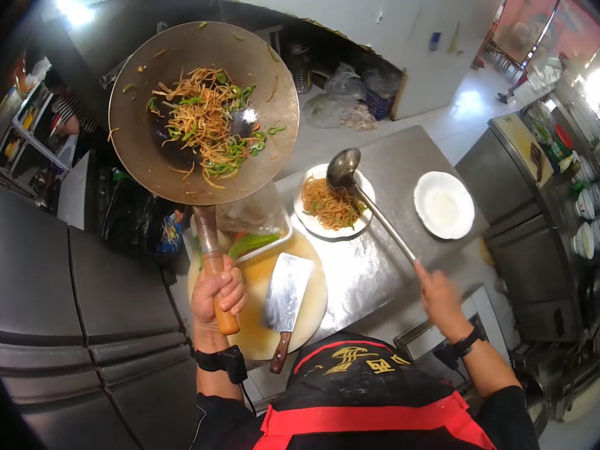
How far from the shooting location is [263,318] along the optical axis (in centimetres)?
59.6

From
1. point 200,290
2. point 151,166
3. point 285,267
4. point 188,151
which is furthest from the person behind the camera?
point 285,267

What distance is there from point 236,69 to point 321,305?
0.64 m

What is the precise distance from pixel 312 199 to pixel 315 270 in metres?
0.20

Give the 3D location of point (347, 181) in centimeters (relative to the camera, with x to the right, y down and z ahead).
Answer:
(11.3, -10.6, 54.3)

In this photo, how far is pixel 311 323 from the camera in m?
0.58

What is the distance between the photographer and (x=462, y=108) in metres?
2.11

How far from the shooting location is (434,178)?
0.67 meters

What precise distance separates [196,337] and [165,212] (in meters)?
1.24

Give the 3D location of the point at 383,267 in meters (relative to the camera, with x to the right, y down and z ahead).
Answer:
(0.244, 0.124, 0.640)

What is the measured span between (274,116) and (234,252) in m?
0.35

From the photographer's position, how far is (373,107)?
1.79 metres

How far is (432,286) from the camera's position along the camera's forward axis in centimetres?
39.8

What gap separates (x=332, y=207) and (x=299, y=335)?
1.190 feet

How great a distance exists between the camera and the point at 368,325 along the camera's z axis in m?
1.34

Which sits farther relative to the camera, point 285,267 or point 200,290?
point 285,267

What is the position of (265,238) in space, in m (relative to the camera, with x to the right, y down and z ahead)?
(-0.091, 0.036, 0.611)

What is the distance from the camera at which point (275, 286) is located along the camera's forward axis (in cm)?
61.0

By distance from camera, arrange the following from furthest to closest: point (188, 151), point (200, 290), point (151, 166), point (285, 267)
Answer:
point (285, 267) → point (188, 151) → point (151, 166) → point (200, 290)

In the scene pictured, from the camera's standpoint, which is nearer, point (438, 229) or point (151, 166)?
point (151, 166)

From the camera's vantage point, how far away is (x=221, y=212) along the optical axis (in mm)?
576

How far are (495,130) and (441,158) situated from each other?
0.58 m
